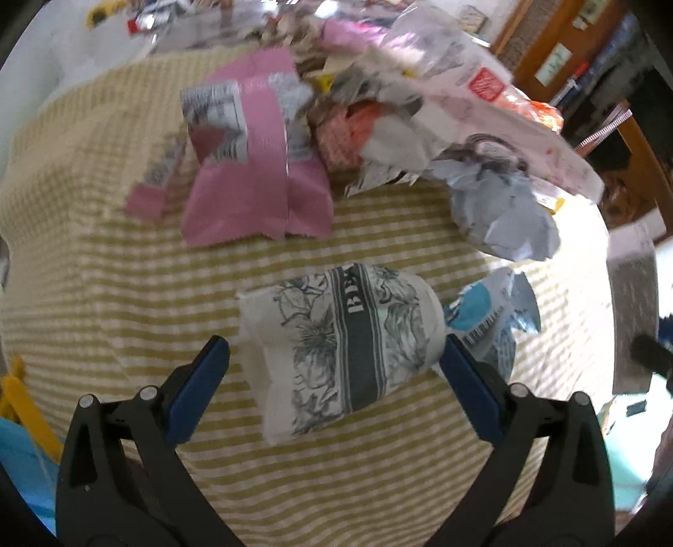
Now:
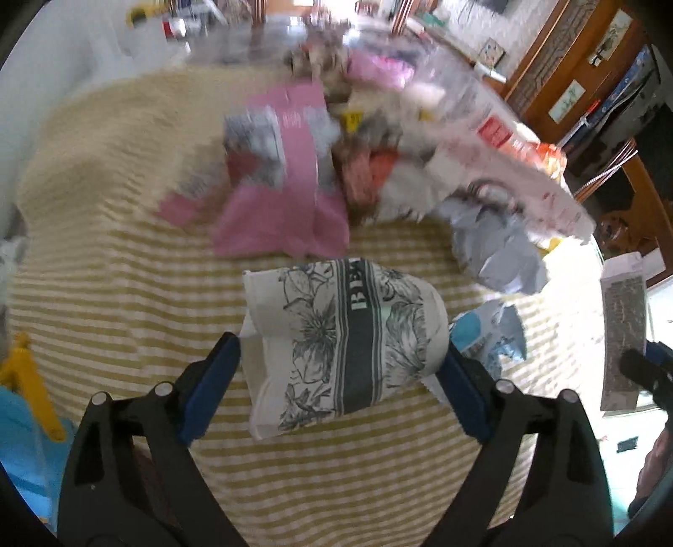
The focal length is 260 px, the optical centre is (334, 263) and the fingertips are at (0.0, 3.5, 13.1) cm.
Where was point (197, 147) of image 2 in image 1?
[164, 133]
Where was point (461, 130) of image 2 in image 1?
[450, 82]
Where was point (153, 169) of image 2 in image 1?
[120, 164]
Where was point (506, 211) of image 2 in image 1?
[509, 169]
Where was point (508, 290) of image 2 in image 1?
[517, 257]
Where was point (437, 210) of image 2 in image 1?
[431, 171]
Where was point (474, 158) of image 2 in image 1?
[467, 113]
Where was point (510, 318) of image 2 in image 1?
[521, 289]
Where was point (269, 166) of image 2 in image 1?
[231, 137]
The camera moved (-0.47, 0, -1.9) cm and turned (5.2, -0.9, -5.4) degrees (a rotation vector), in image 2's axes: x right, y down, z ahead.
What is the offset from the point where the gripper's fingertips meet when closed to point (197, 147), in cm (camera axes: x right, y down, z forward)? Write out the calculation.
Same point in image 1: (164, 133)
Lens distortion: too large to triangulate
Depth by eye ≈ 18.8 cm
Right of the camera ≈ -12.0 cm
Down from the camera ≈ -10.3 cm
From the fingertips = (right, down, depth) - fingertips = (-12.0, -10.3, 18.8) - (0.0, 3.5, 13.1) = (-12.0, -13.8, 5.7) cm
Between the fingers? no
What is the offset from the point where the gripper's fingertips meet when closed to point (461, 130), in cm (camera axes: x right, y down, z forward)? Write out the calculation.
Same point in image 1: (450, 82)
Lens distortion: too large to triangulate
Depth by eye ≈ 15.3 cm
Right of the camera ≈ 9.2 cm
Down from the camera ≈ -9.7 cm
From the fingertips = (right, down, depth) - fingertips = (9.2, -9.7, 15.3) - (0.0, 3.5, 13.1) = (9.2, -13.2, 2.2) cm
Between the fingers? no
